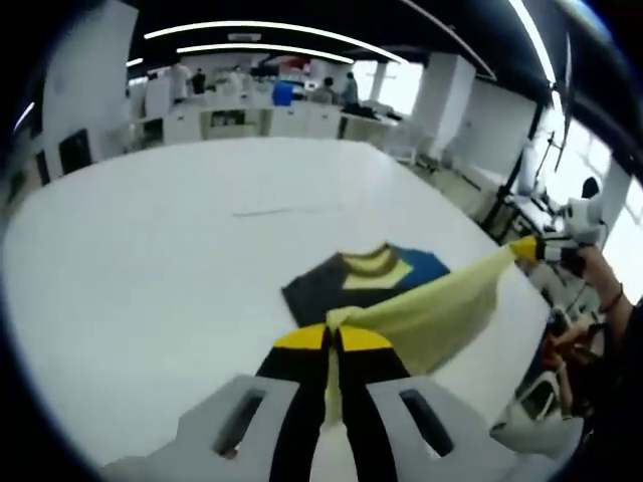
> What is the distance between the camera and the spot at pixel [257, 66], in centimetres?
400.8 cm
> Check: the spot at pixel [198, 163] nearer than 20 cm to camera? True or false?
false
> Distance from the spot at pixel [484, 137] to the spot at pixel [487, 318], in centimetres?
440.7 cm
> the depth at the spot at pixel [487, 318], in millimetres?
311 mm
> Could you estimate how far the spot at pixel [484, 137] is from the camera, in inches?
119.4 in
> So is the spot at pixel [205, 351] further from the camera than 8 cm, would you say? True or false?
true
